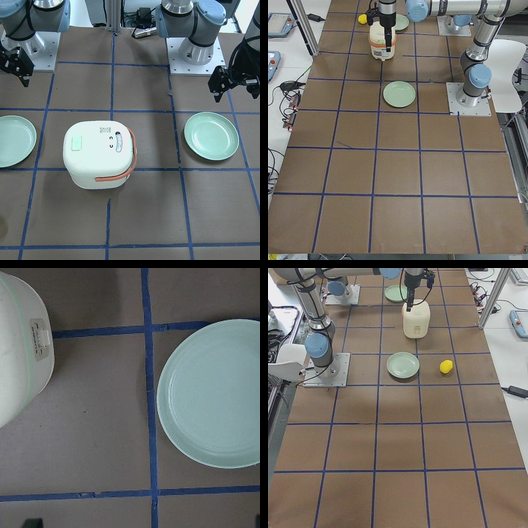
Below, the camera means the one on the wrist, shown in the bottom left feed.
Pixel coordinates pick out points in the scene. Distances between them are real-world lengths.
Question: distance the spot at pixel (27, 461) and the spot at pixel (6, 485)
Answer in a sentence.
Answer: The 3D distance between the spot at pixel (27, 461) and the spot at pixel (6, 485) comes to 2.1 inches.

Question: Give the depth of the spot at pixel (49, 497) relative to the camera. Answer in a sentence.
Answer: Along the camera's viewing axis, the spot at pixel (49, 497) is 20.7 inches out.

Question: At what distance from the camera does the spot at pixel (257, 293) appear? Answer in a sentence.
Answer: The spot at pixel (257, 293) has a depth from the camera of 17.7 inches.

Question: camera to the spot at pixel (220, 421) distance pls
Answer in a sentence.
Answer: In this image, the depth of the spot at pixel (220, 421) is roughly 19.0 inches.

Question: Estimate the camera's range to the spot at pixel (92, 474). Answer in a sentence.
Answer: The spot at pixel (92, 474) has a depth from the camera of 20.3 inches.

Question: is the spot at pixel (87, 278) closer than 10 inches to the camera
(yes/no)
Answer: no

